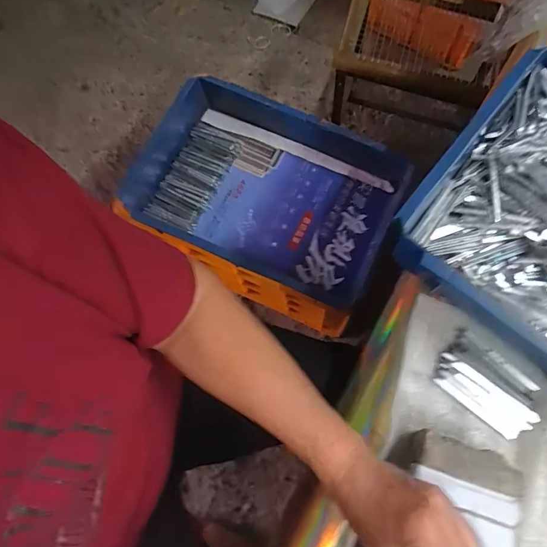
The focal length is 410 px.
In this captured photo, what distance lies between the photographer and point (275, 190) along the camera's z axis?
0.732m

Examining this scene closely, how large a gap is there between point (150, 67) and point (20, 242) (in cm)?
98.2

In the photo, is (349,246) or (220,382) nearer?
(220,382)

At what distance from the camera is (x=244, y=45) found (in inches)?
43.41

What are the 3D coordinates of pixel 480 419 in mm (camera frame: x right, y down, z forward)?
(197, 139, 369)

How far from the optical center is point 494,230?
15.53 inches

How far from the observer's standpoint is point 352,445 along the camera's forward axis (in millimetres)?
309

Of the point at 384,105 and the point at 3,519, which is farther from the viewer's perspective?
the point at 384,105

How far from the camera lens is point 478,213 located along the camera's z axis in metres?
0.402

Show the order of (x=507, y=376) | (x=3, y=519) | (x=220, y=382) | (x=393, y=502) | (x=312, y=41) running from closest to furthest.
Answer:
1. (x=3, y=519)
2. (x=393, y=502)
3. (x=220, y=382)
4. (x=507, y=376)
5. (x=312, y=41)

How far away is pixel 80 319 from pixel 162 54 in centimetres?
99.6

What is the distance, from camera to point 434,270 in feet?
1.116

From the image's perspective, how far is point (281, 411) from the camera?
1.017 feet

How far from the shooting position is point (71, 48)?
1.058m

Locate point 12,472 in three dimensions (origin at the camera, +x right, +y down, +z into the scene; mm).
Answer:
(-130, 101, 218)

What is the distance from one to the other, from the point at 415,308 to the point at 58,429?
308mm

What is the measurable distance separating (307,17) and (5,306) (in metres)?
1.131

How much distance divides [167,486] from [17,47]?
112.1cm

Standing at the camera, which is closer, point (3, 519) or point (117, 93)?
point (3, 519)

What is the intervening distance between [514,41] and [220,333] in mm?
554

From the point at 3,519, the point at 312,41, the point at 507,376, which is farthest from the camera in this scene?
the point at 312,41

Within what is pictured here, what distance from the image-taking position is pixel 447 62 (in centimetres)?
110.3

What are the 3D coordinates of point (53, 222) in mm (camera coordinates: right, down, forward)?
(-107, -25, 215)
